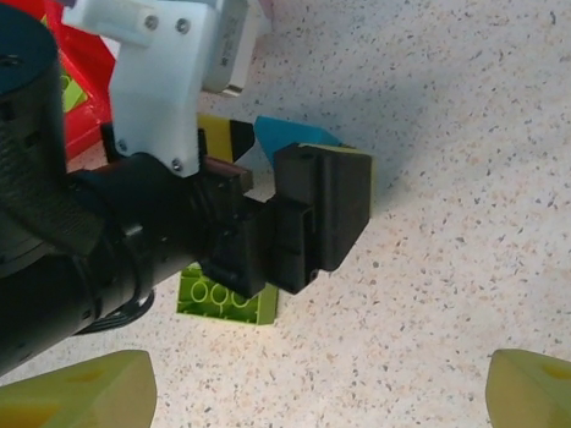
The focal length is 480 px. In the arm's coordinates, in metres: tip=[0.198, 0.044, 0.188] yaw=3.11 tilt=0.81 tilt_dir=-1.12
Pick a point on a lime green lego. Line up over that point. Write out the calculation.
Lime green lego: at (203, 297)
Where the gripper would land: (467, 333)
Gap right in the picture ≈ -0.157 m
Gap up in the picture ≈ 0.021 m
Picture right, in the arm's axes = (cos(yaw), sin(yaw)) = (cos(3.11), sin(3.11)) = (-1.000, 0.032)
Picture up, in the arm's axes = (-sin(yaw), cos(yaw)) = (-0.032, -1.000)
Move = gap right × picture right + gap up × picture up = -0.157 × (-1.000, 0.032) + 0.021 × (-0.032, -1.000) = (0.156, -0.026) m
Goal = tip + move = (0.198, 0.044) + (0.156, -0.026) = (0.354, 0.018) m
Length of the move = √(0.156² + (-0.026)²) = 0.158 m
Already lined up (within 0.02 m)? 0.158 ≥ 0.02, so no
